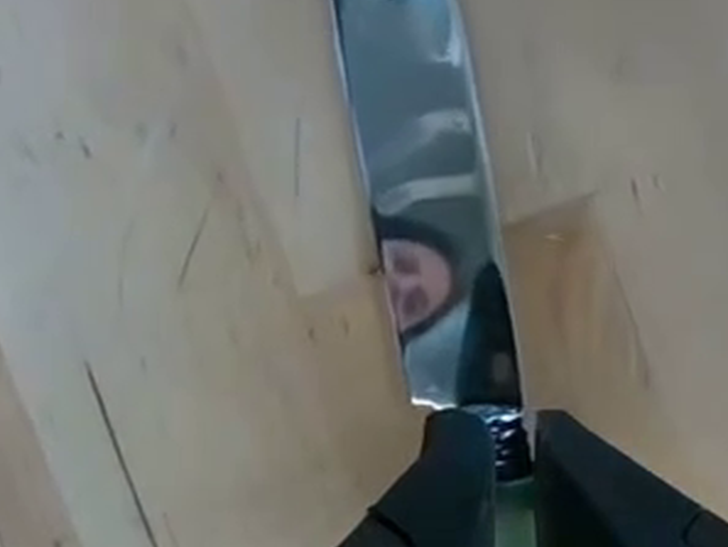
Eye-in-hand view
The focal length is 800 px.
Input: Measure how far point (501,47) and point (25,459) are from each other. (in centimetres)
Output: 9 centimeters
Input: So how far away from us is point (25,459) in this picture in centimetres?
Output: 12 centimeters
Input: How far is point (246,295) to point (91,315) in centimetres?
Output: 2 centimeters
